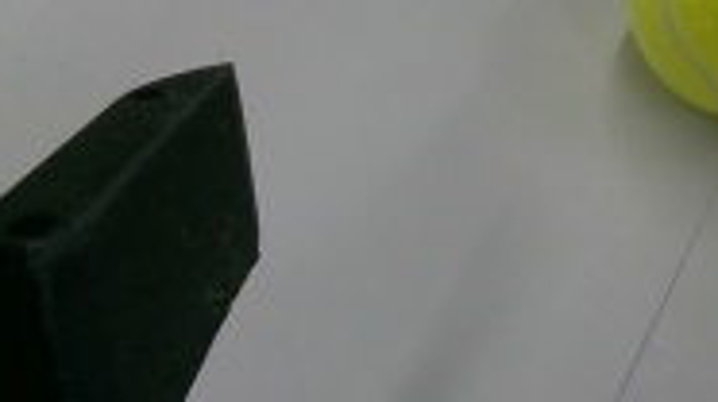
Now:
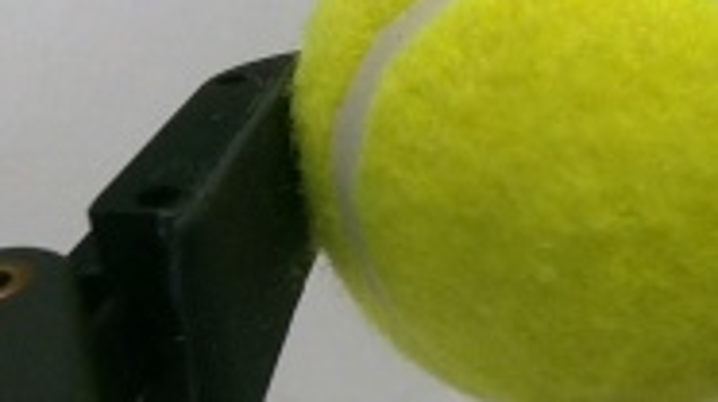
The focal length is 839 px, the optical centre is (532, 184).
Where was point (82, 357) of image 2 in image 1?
on the gripper
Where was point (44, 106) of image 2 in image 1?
[19, 126]
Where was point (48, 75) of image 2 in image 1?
[24, 89]
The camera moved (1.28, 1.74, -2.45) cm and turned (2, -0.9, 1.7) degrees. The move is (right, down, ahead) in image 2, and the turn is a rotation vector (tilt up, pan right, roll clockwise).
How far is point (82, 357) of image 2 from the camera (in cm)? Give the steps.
Same point in image 1: it moves with the camera, so can't triangulate
Depth by eye ≈ 6.1 cm
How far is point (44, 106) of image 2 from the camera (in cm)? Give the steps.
Same point in image 1: (19, 126)
Lens distortion: small
Corrected for the turn = (19, 126) rotated by (-2, 0.9, -1.7) degrees = (37, 171)
Shift in y = 171 - 106 = 65 px
Pixels from centre = 171 - 184 = -13 px
Depth = (focal length × move down - pixels from centre × move ahead) / shift = (839 × 1.74 - (-13) × (-2.45)) / 65 = (1459.86 - 31.85) / 65 = 1428.01 / 65 = 22.0 cm
